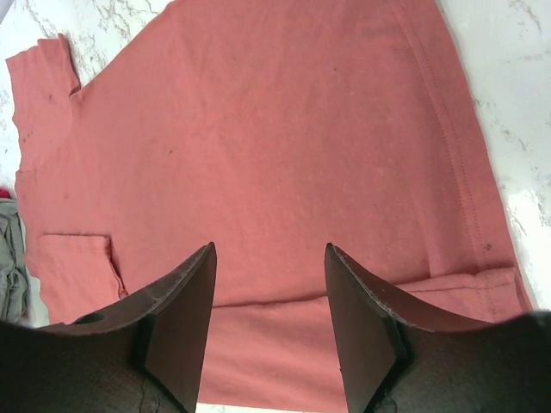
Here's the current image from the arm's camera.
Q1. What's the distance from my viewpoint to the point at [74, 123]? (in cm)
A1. approx. 44 cm

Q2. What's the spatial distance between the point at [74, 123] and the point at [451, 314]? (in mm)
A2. approx. 489 mm

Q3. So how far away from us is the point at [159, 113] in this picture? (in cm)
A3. approx. 35 cm

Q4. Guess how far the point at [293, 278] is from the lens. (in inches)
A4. approx. 11 in

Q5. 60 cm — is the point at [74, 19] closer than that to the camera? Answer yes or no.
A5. yes

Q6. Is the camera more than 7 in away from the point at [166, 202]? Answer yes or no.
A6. yes

